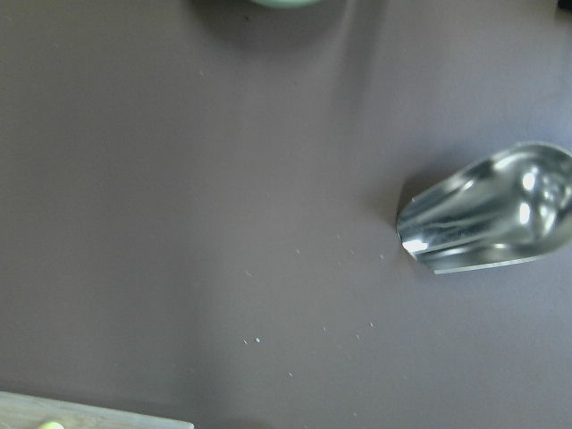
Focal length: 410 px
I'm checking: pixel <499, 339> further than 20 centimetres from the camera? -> yep
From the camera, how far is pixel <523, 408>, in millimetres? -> 376 millimetres
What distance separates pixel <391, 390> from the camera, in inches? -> 15 inches
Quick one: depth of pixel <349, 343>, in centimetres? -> 37 centimetres
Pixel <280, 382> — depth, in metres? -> 0.36 metres
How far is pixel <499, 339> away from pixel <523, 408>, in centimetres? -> 7 centimetres
